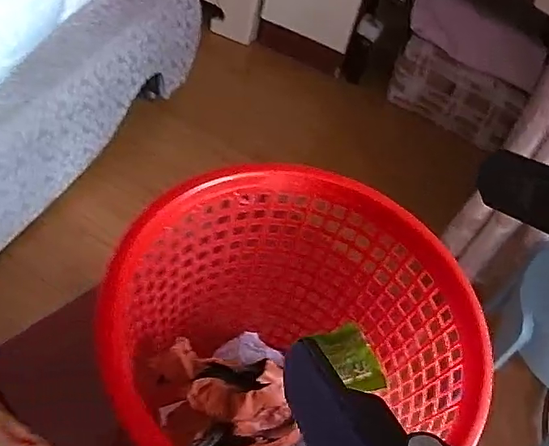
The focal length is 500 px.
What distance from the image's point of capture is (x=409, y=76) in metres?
1.409

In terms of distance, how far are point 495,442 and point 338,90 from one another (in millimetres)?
1022

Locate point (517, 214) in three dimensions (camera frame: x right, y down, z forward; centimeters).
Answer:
(7.4, -0.2, 13.8)

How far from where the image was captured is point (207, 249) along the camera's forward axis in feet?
0.998

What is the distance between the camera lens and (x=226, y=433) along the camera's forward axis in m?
0.248

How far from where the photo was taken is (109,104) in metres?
0.917

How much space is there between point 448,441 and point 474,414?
1.9 cm

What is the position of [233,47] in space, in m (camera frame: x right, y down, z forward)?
(-0.107, -0.535, 1.466)

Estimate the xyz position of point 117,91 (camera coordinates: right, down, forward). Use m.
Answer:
(-0.299, -0.259, 0.919)

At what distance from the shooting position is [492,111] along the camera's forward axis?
1.376 m

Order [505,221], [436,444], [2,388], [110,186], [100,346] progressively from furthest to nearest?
[110,186], [505,221], [2,388], [100,346], [436,444]

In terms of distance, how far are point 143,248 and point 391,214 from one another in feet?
0.491

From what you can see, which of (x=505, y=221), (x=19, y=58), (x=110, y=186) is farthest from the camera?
(x=110, y=186)

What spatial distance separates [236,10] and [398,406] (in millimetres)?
1388

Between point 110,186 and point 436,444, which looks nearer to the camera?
point 436,444

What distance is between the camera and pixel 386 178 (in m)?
1.212

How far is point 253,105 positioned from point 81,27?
539mm

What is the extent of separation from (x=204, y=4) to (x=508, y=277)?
3.864 ft

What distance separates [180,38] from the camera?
42.03 inches

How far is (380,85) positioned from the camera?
1518 millimetres

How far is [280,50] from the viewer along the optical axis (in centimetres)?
150.5

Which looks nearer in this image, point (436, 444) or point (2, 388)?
point (436, 444)

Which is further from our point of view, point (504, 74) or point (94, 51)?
point (504, 74)
